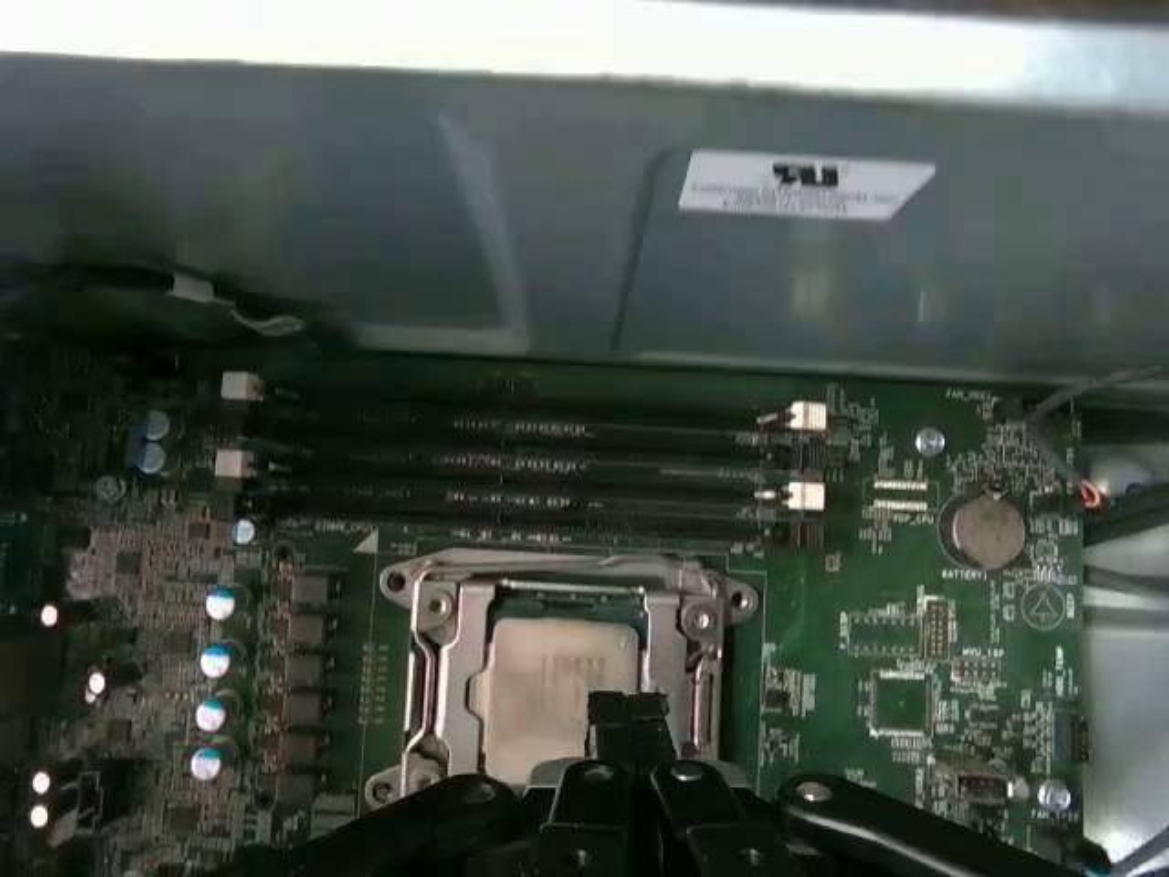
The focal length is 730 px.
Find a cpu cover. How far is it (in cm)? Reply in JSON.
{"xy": [431, 625], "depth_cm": 19.1}
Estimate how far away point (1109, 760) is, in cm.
20.8
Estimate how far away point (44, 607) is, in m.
0.19
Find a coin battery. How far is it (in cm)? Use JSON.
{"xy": [981, 528], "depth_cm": 19.4}
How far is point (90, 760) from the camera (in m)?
0.19
